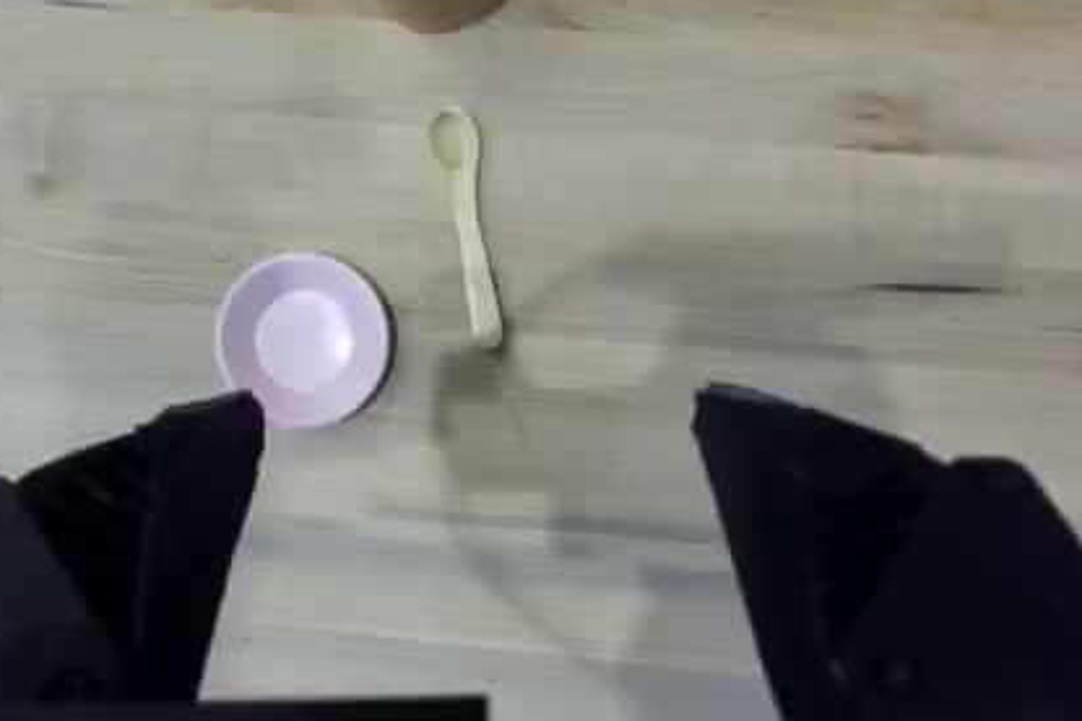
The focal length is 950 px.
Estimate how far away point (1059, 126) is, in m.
0.410
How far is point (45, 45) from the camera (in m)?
0.444
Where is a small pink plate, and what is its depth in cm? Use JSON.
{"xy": [300, 316], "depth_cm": 43.4}
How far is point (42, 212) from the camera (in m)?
0.447
